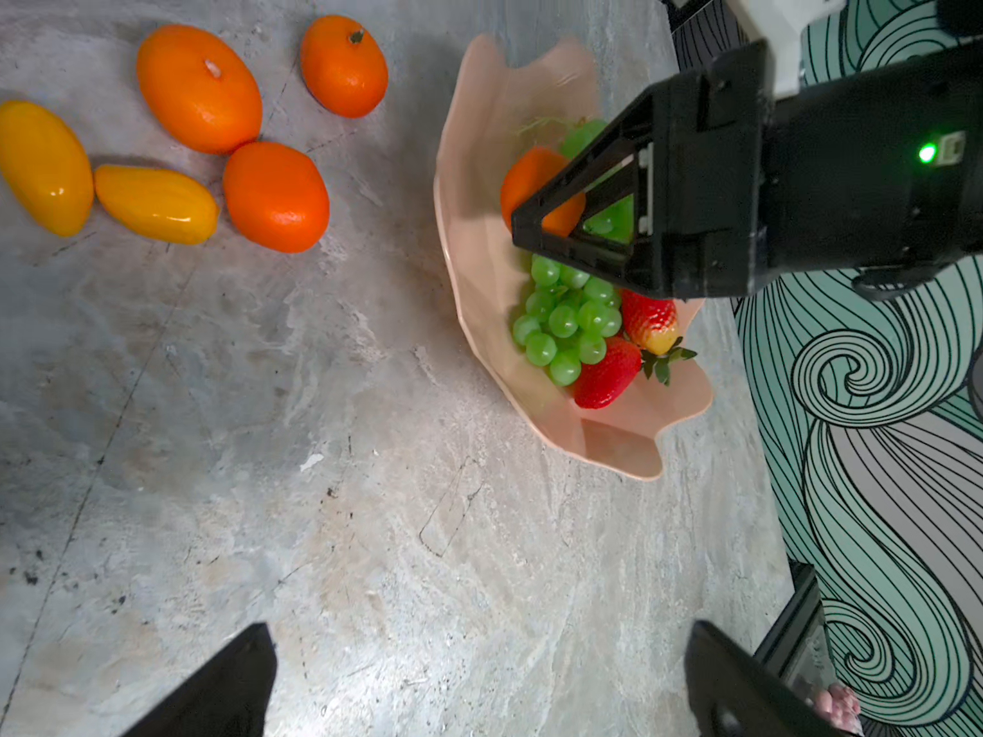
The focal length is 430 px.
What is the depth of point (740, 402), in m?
0.50
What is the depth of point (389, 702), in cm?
20.6
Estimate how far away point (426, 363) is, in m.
0.25
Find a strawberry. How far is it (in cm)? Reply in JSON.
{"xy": [604, 378], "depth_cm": 26.7}
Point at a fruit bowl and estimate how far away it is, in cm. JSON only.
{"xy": [501, 100], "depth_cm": 24.5}
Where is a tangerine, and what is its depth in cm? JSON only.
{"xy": [274, 183], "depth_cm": 17.9}
